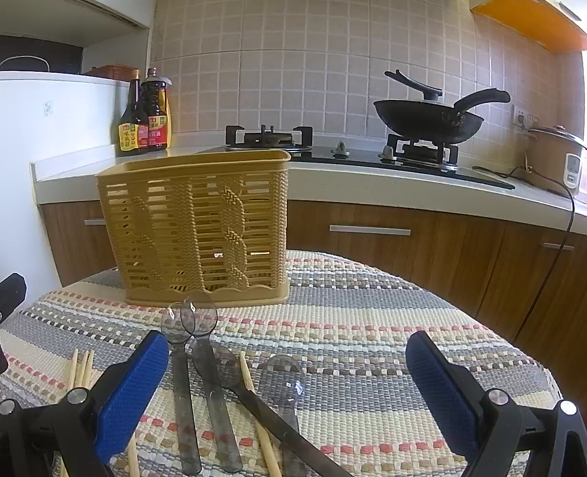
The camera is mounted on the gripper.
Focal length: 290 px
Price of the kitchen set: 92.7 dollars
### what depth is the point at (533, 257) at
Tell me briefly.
I'd say 49.5 centimetres.

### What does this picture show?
A kitchen scene seen from a gripper's camera, with a tan plastic basket and several long utensils on a striped woven mat, in front of a counter holding a gas stove, a black pan and some bottles.

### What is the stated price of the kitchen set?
92.7 dollars

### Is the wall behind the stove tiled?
Yes, the wall behind the stove is covered in tiles.

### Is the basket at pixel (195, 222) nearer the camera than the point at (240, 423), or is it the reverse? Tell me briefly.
Should be the point at (240, 423).

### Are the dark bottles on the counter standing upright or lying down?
They are standing upright.

